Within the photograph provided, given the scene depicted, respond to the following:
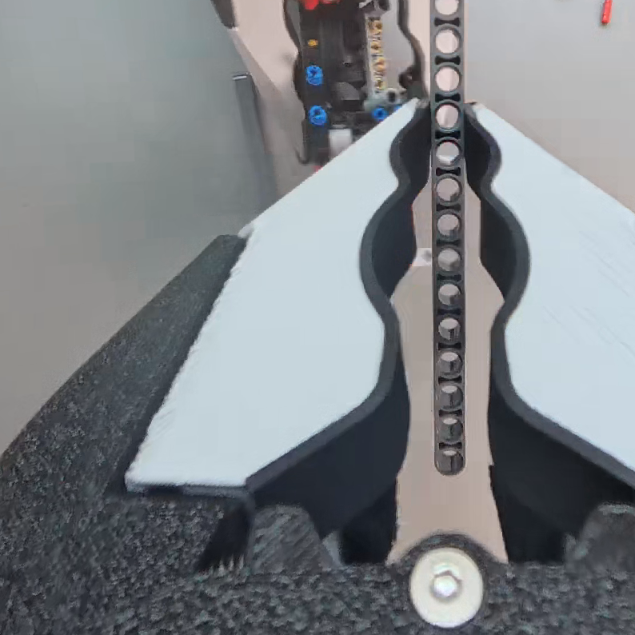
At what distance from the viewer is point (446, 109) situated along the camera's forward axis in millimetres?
130

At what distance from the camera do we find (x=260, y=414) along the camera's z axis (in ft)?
0.250

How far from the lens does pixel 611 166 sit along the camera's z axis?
331mm

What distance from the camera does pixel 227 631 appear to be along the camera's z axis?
0.058 meters

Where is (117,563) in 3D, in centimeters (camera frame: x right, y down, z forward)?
(-1.6, 2.0, 6.8)

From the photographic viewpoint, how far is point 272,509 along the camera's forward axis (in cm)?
6.9

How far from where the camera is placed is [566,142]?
0.330 meters

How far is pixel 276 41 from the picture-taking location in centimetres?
24.0

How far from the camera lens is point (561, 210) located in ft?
0.307

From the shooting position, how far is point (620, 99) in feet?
1.077
